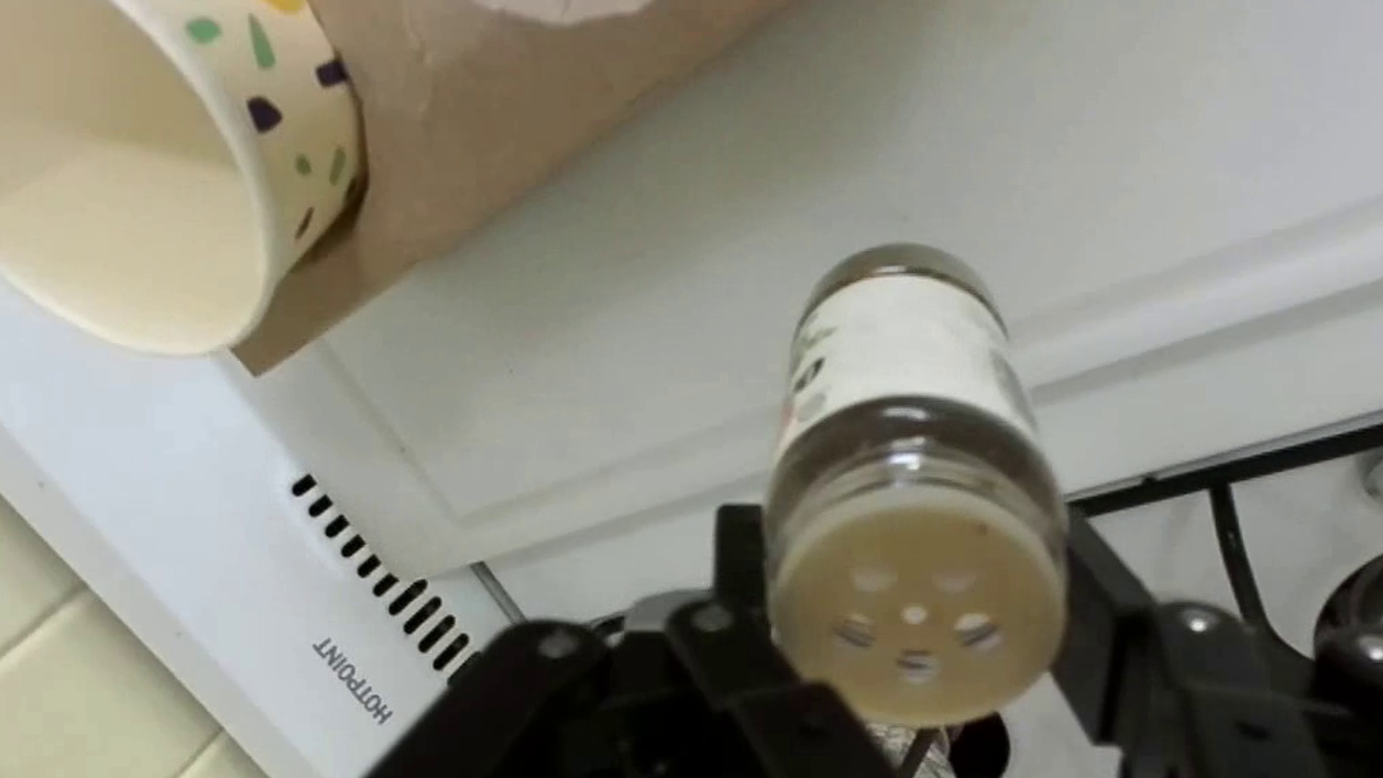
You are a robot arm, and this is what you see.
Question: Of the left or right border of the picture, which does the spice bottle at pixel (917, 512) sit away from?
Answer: left

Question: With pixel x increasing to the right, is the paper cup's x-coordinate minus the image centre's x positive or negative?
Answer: negative

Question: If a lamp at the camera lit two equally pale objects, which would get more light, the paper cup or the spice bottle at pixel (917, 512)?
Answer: the spice bottle

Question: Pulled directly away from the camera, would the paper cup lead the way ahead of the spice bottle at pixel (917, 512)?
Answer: yes

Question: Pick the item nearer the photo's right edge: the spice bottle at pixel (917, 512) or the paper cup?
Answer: the spice bottle

